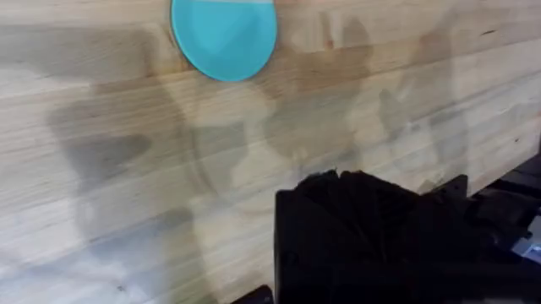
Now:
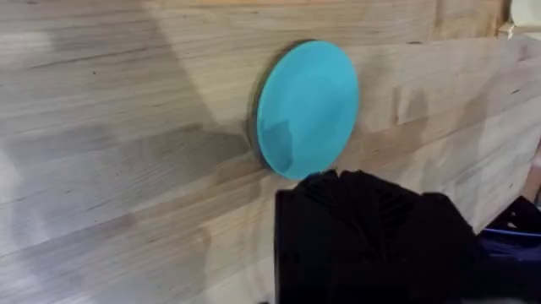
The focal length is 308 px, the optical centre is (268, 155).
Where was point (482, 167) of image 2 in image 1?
[464, 111]
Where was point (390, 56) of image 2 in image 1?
out of view
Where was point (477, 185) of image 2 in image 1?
[463, 130]
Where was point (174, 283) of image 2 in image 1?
[119, 159]
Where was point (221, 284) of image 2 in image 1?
[165, 171]
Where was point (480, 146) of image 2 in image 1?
[455, 86]
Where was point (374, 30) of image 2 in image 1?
out of view
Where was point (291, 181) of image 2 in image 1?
[222, 82]
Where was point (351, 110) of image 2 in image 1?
[270, 24]
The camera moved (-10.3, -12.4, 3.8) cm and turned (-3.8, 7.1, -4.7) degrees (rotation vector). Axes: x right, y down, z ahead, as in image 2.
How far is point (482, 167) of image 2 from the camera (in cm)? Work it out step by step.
Same point in image 1: (464, 111)
Lens distortion: small
Without the rotation = (464, 111) rotated by (3.8, -7.1, 4.7) degrees = (419, 107)
Parallax in x = 419 - 482 = -63 px
Pixels from centre = 419 - 268 = 151 px
Depth = (focal length * move right - pixels from centre * move ahead) / parallax = (308 * (-10.3) - 151 * 3.8) / (-63) = (-3172.4 - 573.8) / (-63) = -3746.2 / (-63) = 59.5 cm
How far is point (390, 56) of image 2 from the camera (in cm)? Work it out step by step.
Same point in image 1: out of view, so can't triangulate
Estimated depth: about 31.3 cm
